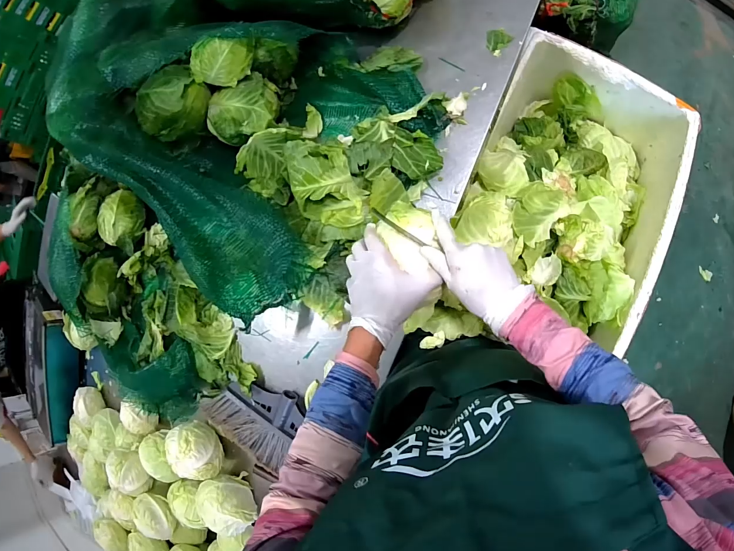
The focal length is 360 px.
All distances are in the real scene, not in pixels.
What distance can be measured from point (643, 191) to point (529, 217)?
43.2 cm

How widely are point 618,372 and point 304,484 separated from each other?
33.6 centimetres

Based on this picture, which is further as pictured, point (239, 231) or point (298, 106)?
point (298, 106)

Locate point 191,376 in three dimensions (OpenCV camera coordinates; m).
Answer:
(-0.357, 0.196, 0.639)

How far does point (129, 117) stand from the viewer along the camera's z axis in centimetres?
48.9

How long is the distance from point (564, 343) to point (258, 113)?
560 millimetres

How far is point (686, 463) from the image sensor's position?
164 mm

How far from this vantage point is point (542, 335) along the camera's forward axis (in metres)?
0.340

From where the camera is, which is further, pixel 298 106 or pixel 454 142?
pixel 298 106

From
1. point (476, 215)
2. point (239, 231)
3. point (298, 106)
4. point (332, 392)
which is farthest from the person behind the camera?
point (298, 106)

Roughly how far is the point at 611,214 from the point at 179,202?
0.794 meters

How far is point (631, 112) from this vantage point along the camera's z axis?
625mm

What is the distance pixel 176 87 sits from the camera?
47.8 centimetres

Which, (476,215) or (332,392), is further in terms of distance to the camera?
(476,215)

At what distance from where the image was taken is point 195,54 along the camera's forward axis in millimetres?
463

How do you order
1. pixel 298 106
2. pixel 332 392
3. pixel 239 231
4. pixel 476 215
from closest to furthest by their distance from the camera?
pixel 332 392 → pixel 239 231 → pixel 476 215 → pixel 298 106

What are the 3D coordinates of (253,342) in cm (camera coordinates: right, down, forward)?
(-21.8, 12.6, 65.4)

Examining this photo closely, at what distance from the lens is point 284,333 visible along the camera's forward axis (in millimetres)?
629

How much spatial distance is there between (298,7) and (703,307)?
1669 millimetres

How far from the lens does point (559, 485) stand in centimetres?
16.7

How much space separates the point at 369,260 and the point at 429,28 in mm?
485

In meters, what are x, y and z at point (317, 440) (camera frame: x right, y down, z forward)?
(-0.055, 0.168, 0.339)

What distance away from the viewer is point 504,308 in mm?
367
